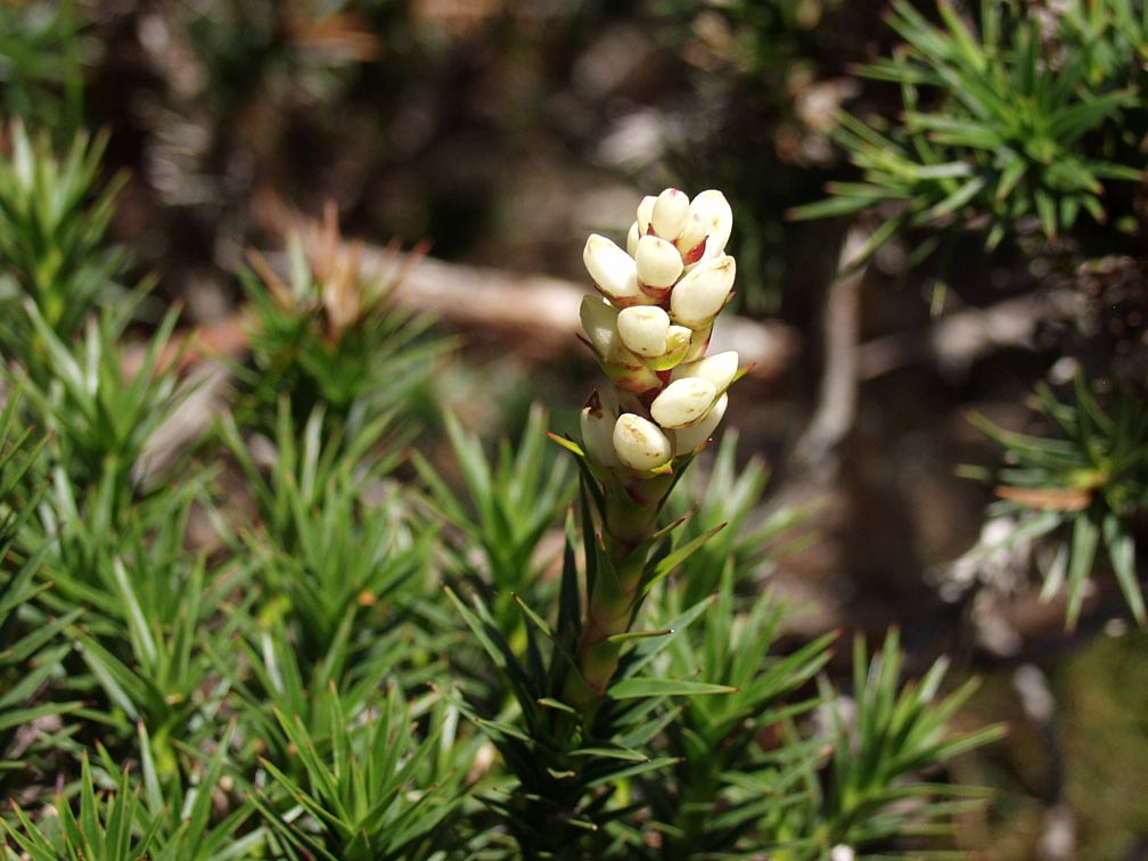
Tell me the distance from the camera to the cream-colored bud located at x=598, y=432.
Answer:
198 millimeters
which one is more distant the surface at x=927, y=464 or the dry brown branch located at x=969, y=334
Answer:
the surface at x=927, y=464
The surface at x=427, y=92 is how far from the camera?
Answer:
457 millimeters
